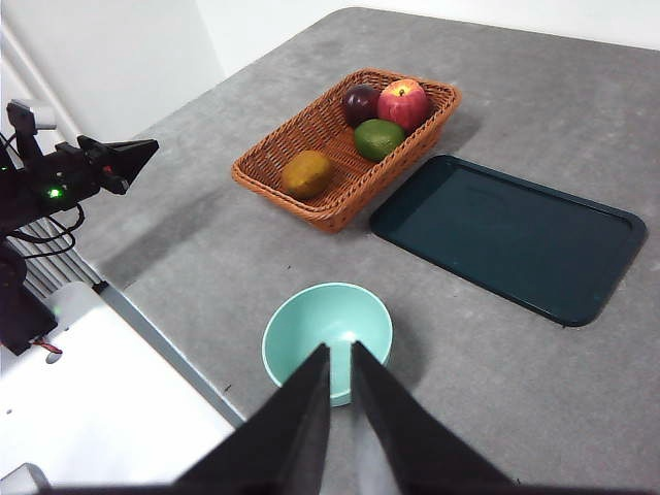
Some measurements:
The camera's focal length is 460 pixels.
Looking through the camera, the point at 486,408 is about 402 millimeters away.
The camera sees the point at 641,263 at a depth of 465 millimeters.
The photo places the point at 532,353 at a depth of 427 millimeters.
